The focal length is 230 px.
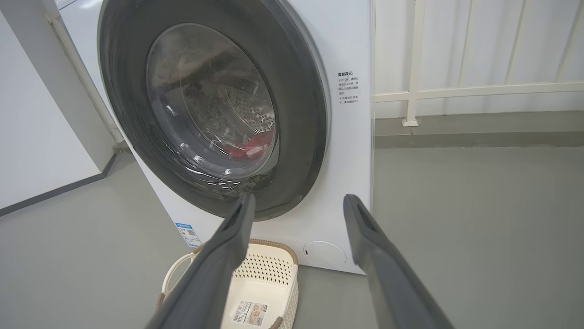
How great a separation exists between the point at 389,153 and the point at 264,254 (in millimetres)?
750

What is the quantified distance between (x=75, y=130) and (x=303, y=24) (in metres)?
1.617

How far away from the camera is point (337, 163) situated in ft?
1.287

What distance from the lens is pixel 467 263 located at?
1.702 feet

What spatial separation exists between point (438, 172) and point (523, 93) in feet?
1.613

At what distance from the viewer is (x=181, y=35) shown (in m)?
0.377

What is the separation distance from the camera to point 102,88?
1.529 ft

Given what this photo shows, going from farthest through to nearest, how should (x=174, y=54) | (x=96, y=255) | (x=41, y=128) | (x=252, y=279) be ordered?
(x=41, y=128) → (x=96, y=255) → (x=252, y=279) → (x=174, y=54)

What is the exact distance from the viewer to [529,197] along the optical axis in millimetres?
637

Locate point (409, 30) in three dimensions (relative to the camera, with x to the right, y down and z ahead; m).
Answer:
(0.478, -0.535, 0.871)

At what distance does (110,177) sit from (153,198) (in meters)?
0.624

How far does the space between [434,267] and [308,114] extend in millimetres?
502

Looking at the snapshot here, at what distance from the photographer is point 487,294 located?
45.1cm

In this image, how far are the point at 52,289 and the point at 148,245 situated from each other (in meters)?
0.308

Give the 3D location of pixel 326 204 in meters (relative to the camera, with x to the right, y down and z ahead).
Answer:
(0.074, 0.081, 0.449)

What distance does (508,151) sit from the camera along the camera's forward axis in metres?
0.856

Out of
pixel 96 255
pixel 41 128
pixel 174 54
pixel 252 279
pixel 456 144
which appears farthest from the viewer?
pixel 41 128

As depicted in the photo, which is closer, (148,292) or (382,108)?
(148,292)

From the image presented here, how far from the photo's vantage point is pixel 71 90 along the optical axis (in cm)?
129.5

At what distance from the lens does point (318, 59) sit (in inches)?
12.33

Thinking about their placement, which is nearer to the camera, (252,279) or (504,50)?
(252,279)

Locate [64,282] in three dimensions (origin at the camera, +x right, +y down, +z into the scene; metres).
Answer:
(-0.745, 0.389, 0.694)

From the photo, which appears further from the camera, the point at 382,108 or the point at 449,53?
the point at 382,108
